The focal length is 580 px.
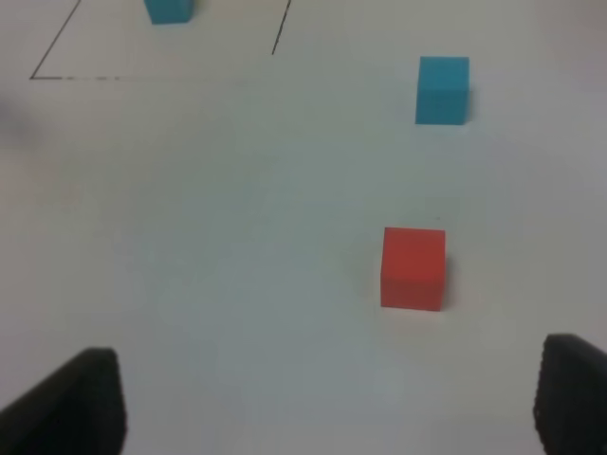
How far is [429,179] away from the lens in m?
0.468

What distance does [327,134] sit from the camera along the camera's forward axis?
20.11 inches

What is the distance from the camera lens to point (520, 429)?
34.2 cm

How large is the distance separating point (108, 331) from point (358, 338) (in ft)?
0.571

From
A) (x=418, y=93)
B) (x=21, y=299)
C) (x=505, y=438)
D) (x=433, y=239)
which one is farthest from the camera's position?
(x=418, y=93)

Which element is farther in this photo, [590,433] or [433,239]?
[433,239]

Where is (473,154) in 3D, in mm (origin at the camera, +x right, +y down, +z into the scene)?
(139, -61, 480)

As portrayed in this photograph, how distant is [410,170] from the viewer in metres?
0.476

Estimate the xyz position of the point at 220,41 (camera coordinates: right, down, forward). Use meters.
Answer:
(-0.089, -0.197, 0.610)

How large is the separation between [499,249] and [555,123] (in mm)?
147

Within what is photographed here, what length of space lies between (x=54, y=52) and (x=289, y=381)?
1.498 feet

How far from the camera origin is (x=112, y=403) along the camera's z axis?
0.114m

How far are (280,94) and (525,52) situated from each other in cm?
23.8

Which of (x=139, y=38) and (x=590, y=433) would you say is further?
(x=139, y=38)

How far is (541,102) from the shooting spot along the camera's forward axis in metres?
0.512

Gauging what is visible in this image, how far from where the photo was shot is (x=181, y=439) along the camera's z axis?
355 millimetres

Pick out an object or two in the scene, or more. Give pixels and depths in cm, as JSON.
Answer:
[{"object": "loose red block", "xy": [412, 268], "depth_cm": 37.0}, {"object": "loose blue block", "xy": [442, 88], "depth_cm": 46.7}]

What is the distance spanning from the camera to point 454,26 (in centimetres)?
59.3
